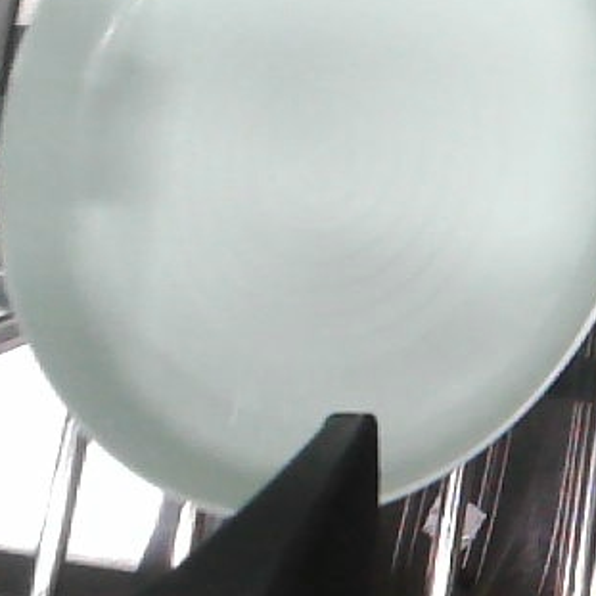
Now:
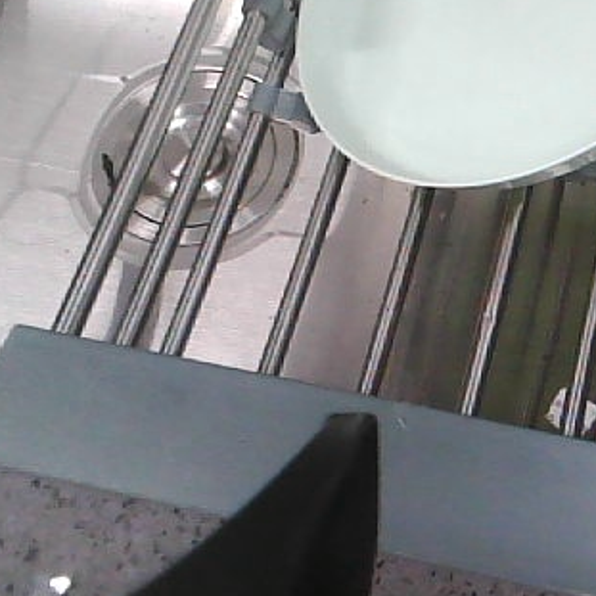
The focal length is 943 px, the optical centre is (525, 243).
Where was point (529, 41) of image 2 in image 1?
[331, 211]
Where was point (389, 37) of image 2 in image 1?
[138, 184]
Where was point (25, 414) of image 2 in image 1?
out of view
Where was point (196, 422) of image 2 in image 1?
out of view
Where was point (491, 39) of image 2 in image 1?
[279, 200]
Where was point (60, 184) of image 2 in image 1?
out of view
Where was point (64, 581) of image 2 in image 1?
out of view
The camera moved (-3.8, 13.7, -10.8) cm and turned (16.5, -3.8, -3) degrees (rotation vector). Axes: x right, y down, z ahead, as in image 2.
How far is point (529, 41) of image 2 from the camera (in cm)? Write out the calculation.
Match in image 1: (331, 211)
Lens distortion: small
With the camera's turn undone = (331, 211) rotated by (-16.5, 3.8, 3) degrees = (386, 478)
Parallax in y = 478 - 41 = 437 px
Pixels from centre = 478 - 243 = 235 px
Depth = (focal length · move down - pixels from centre · move ahead) / parallax = (943 · 13.7 - 235 · (-10.8)) / 437 = (12919.1 - (-2538)) / 437 = 15457.1 / 437 = 35.4 cm
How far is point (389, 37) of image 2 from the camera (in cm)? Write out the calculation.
Match in image 1: (138, 184)
Lens distortion: small
With the camera's turn undone = (138, 184) rotated by (-16.5, 3.8, 3) degrees = (199, 439)
Parallax in y = 439 - 37 = 402 px
Pixels from centre = 439 - 243 = 196 px
Depth = (focal length · move down - pixels from centre · move ahead) / parallax = (943 · 13.7 - 196 · (-10.8)) / 402 = (12919.1 - (-2116.8)) / 402 = 15035.9 / 402 = 37.4 cm
